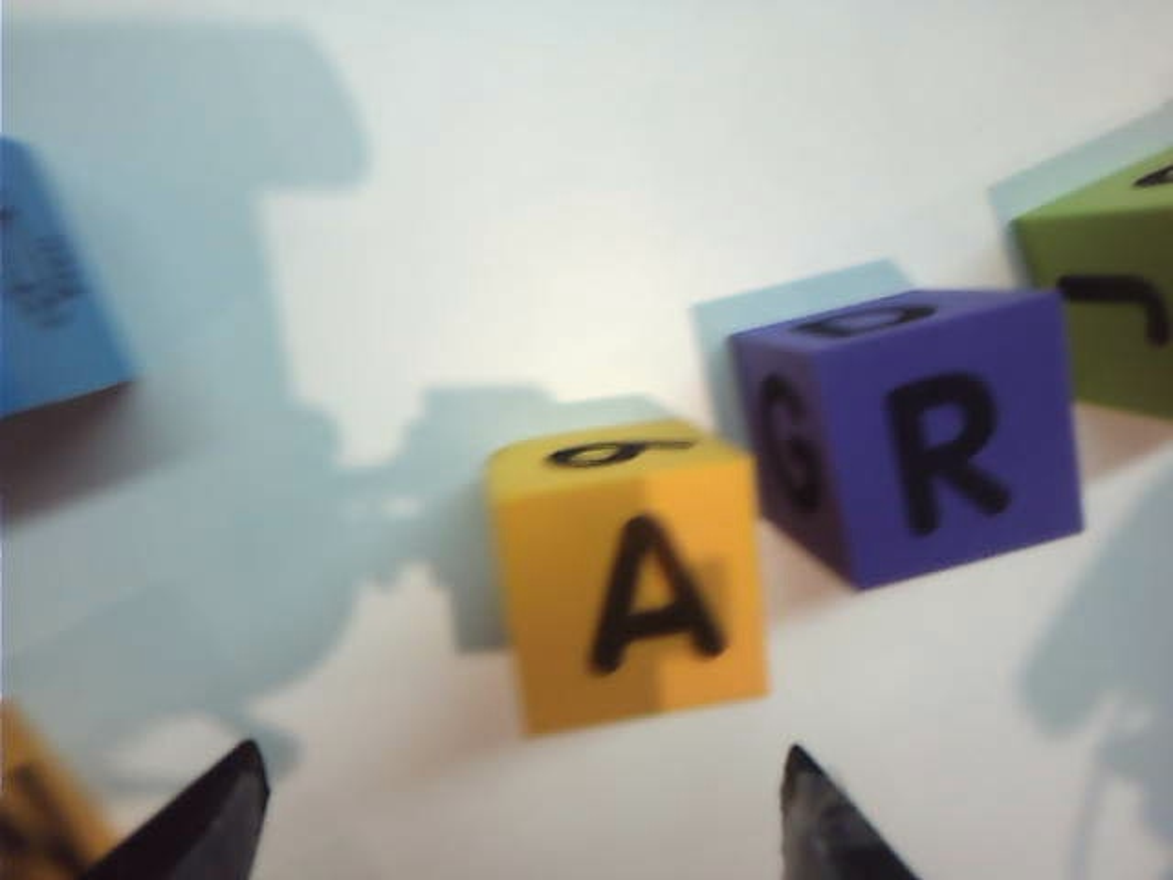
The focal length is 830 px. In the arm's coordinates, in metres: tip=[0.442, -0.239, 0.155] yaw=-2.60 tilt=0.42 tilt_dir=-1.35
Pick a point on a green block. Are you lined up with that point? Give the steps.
Green block: at (1096, 242)
Going straight down, the gripper lands at: (507, 612)
Gap right in the image ≈ 0.126 m
Gap up in the image ≈ 0.074 m
Image right, in the arm's axes = (cos(yaw), sin(yaw)) = (cos(-2.60), sin(-2.60)) = (-0.857, -0.516)
Image up, in the arm's axes = (-sin(yaw), cos(yaw)) = (0.516, -0.857)
Move = gap right · image right + gap up · image up = 0.126 · (-0.857, -0.516) + 0.074 · (0.516, -0.857) = (-0.070, -0.128) m
Target = tip + move = (0.442, -0.239) + (-0.070, -0.128) = (0.372, -0.367) m
Length of the move = √((-0.070)² + (-0.128)²) = 0.146 m
Lined up (within 0.02 m)? 0.146 ≥ 0.02, so no
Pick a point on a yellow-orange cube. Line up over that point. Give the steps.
Yellow-orange cube: at (620, 523)
Going straight down, the gripper lands at: (507, 612)
Gap right in the image ≈ 0.020 m
Gap up in the image ≈ 0.017 m
Image right, in the arm's axes = (cos(yaw), sin(yaw)) = (cos(-2.60), sin(-2.60)) = (-0.857, -0.516)
Image up, in the arm's axes = (-sin(yaw), cos(yaw)) = (0.516, -0.857)
Move = gap right · image right + gap up · image up = 0.020 · (-0.857, -0.516) + 0.017 · (0.516, -0.857) = (-0.008, -0.025) m
Target = tip + move = (0.442, -0.239) + (-0.008, -0.025) = (0.434, -0.264) m
Length of the move = √((-0.008)² + (-0.025)²) = 0.026 m
Lined up before moving (within 0.02 m)? 0.026 ≥ 0.02, so no
